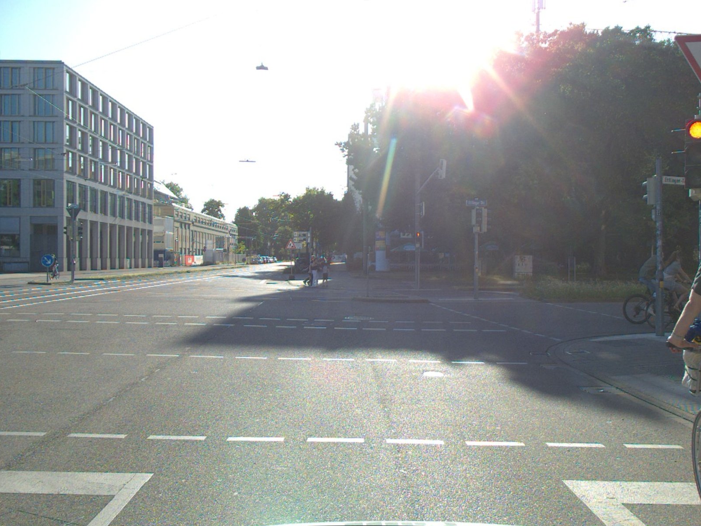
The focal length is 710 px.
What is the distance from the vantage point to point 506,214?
146 ft

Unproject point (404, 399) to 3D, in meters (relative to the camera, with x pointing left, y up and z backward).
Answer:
(-0.62, -1.49, -8.10)

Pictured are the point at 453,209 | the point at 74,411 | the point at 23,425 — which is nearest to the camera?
the point at 23,425

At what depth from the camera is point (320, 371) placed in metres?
10.0

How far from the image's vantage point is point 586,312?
2051 centimetres

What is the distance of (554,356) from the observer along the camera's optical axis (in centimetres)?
1218

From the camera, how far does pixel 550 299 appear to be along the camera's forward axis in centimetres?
2411

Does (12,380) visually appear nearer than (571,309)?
Yes

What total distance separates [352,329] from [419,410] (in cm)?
867

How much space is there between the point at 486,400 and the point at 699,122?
407 cm

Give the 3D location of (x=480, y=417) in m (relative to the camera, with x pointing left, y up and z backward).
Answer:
(-1.33, -1.50, -7.19)

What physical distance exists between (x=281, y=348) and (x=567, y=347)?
5248 mm

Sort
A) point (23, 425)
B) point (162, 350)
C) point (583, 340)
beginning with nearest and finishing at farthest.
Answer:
point (23, 425) → point (162, 350) → point (583, 340)

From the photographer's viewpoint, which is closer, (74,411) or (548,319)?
(74,411)

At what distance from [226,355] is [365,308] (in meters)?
10.6

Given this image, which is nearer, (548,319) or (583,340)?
(583,340)

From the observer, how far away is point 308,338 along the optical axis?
14170 millimetres

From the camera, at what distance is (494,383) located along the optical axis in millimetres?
9542

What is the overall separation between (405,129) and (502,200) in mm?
8310

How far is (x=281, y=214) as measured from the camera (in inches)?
3112

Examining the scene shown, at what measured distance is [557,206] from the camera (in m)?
44.8

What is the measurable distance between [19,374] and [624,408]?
7.47 meters

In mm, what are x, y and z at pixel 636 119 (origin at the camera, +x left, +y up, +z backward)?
(-17779, 8527, -43638)
